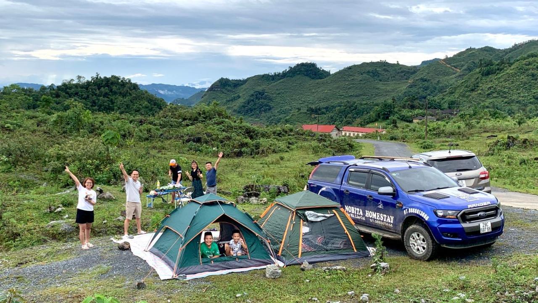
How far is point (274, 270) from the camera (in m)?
8.273
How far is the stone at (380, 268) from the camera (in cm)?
816.4
